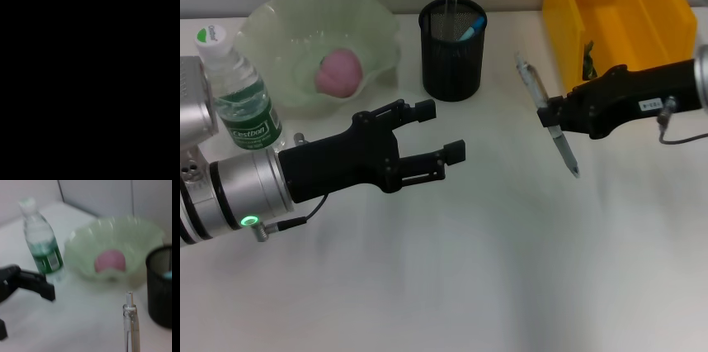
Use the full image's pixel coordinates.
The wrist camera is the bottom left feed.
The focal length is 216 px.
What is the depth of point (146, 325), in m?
0.359
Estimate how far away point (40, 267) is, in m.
0.464
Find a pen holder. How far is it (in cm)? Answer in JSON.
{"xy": [171, 298], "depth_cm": 30.6}
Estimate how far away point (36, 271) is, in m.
0.539
